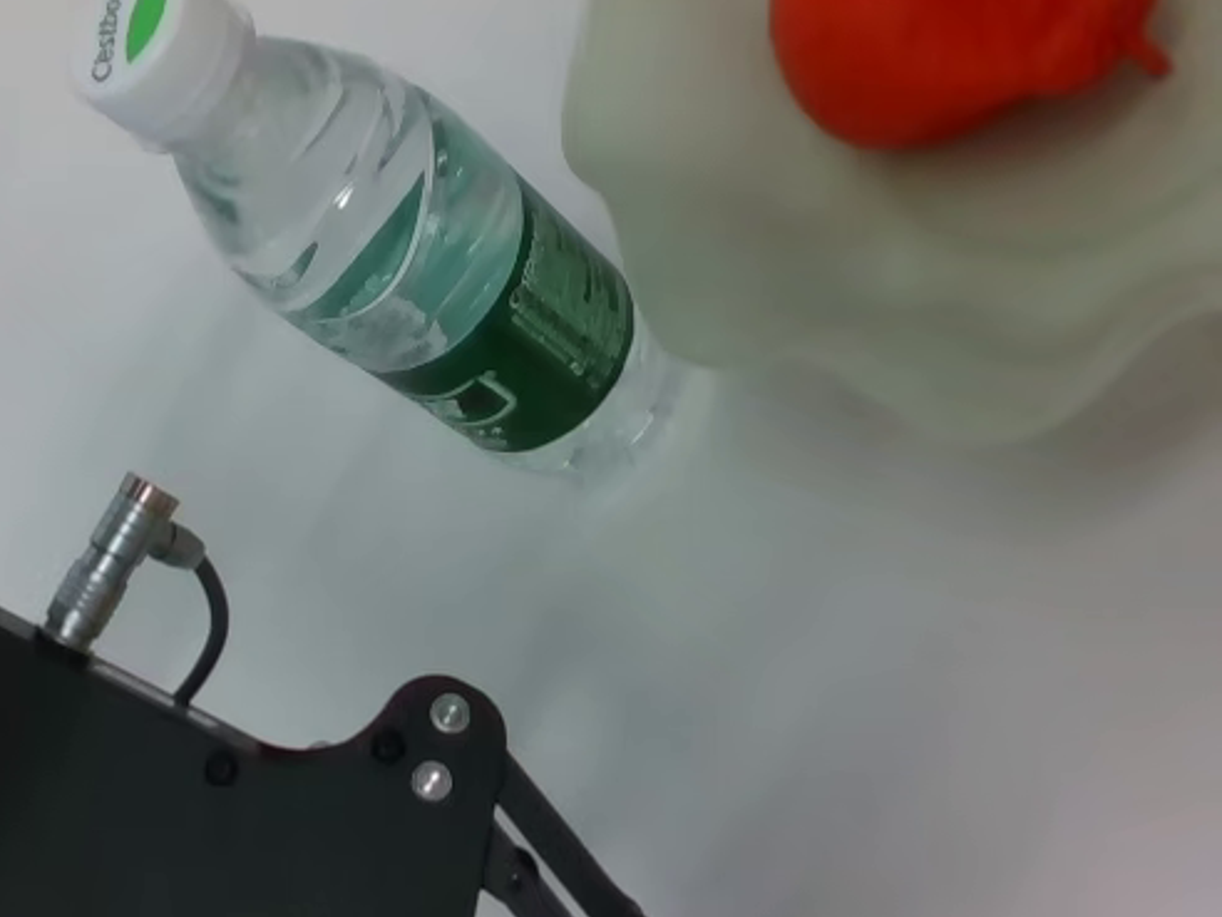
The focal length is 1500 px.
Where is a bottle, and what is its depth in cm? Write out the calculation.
Pixel: (381, 227)
Edges: (294, 325), (447, 111)
Apparent size = sqrt((447 - 294)^2 + (325 - 111)^2) = 263 px
True size: about 5.7 cm
Distance = focal length * true size / apparent size = 1500 * 5.7 / 263 = 32.5 cm
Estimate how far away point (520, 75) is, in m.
0.477
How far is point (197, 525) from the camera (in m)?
0.494
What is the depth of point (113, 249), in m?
0.574
